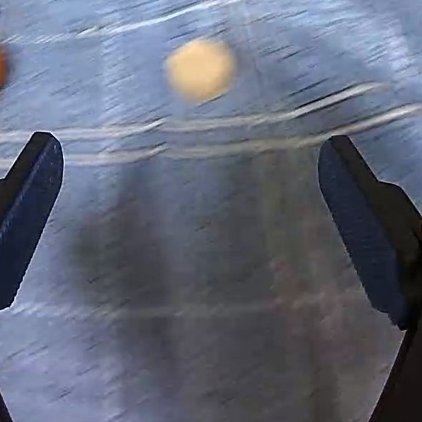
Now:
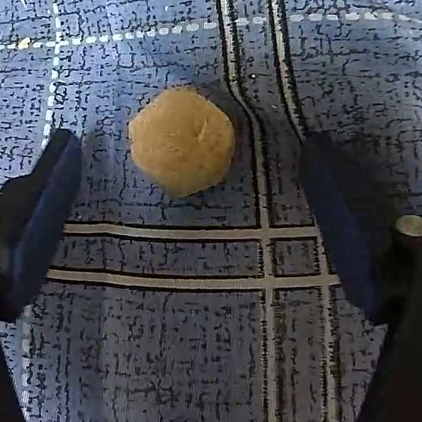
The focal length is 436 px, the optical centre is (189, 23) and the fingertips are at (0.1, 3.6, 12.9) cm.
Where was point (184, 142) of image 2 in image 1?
[205, 66]
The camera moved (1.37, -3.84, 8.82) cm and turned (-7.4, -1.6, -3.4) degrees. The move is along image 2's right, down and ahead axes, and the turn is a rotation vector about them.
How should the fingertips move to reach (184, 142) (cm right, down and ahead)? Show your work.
Match in image 1: (205, 66)
Lens distortion: small
Corrected for the turn = (205, 66) rotated by (7.4, 1.6, 3.4) degrees = (216, 11)
Parallax in y = 11 - 142 = -131 px
Pixels from centre = 11 - 23 = -12 px
Depth = (focal length * move down - pixels from centre * move ahead) / parallax = (436 * (-3.84) - (-12) * 8.82) / (-131) = (-1674.24 - (-105.84)) / (-131) = -1568.4 / (-131) = 12.0 cm
Right of the camera = (x - centre x) * depth / focal length = (184 - 189) * 12.0 / 436 = -0.1 cm
Down from the camera = (y - centre y) * depth / focal length = (142 - 23) * 12.0 / 436 = 3.3 cm
Offset = (right, down, depth) - fingertips = (-0.1, 3.3, 12.0) - (0.1, 3.6, 12.9) = (-0.2, -0.3, -0.9) cm
Is that point where the fingertips would close? yes
